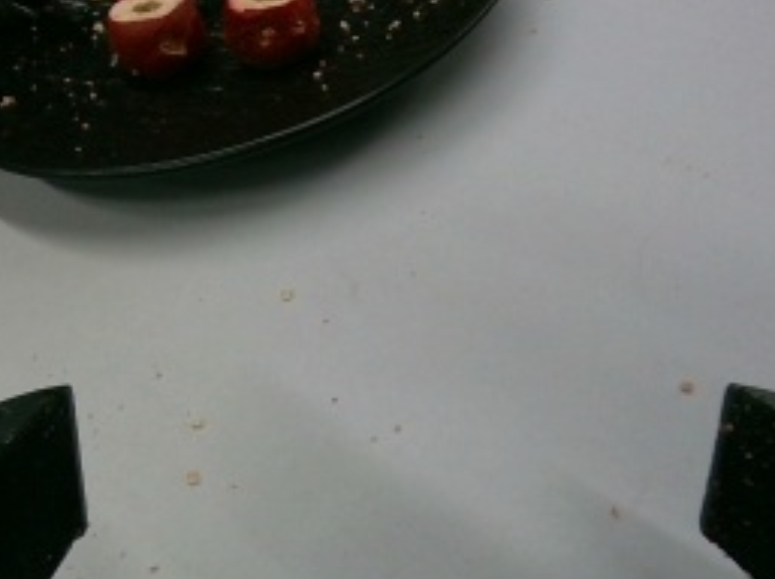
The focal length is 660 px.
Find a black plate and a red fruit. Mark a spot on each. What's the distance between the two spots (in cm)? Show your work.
Black plate: pixel (37, 104), depth ~ 21.6 cm
Red fruit: pixel (284, 34), depth ~ 19.8 cm
Difference across the image ~ 8.4 cm
Depth difference = 21.6 - 19.8 = 1.8 cm
Straight-line distance = sqrt(difference across the image**2 + depth difference**2) = sqrt(8.4**2 + 1.8**2) = 8.6 cm
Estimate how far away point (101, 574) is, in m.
0.132
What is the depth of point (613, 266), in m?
0.152
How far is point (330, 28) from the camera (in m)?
0.215
